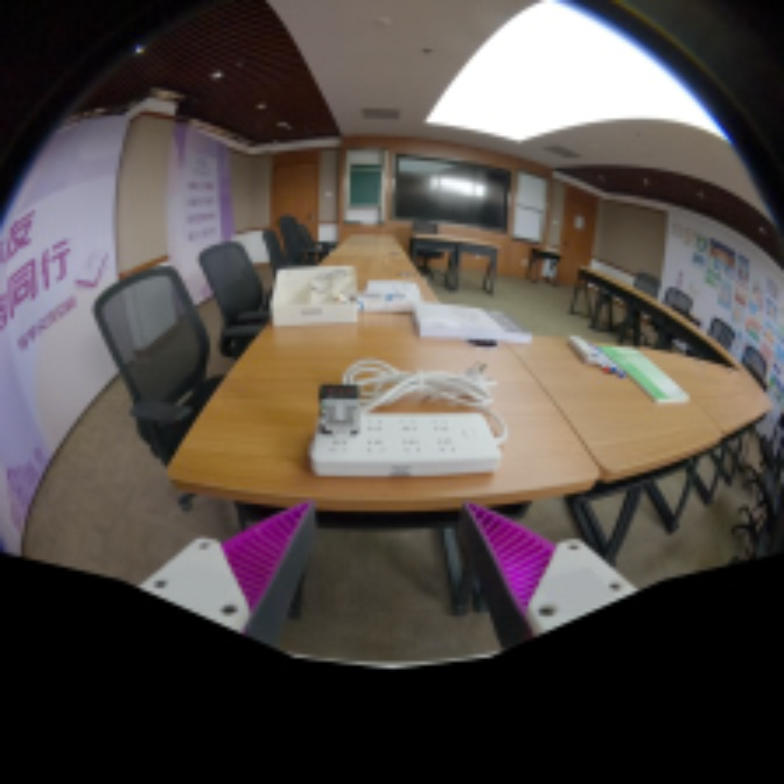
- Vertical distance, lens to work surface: 26.8 centimetres
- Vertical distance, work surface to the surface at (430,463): 2.1 centimetres
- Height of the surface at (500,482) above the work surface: 0.0 centimetres
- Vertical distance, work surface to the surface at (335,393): 8.0 centimetres
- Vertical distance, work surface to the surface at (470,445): 2.8 centimetres
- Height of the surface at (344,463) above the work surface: 2.1 centimetres
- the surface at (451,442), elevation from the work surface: 2.7 centimetres
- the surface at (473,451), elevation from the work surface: 2.8 centimetres
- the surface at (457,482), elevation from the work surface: 0.0 centimetres
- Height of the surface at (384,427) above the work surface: 2.7 centimetres
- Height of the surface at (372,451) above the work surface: 2.7 centimetres
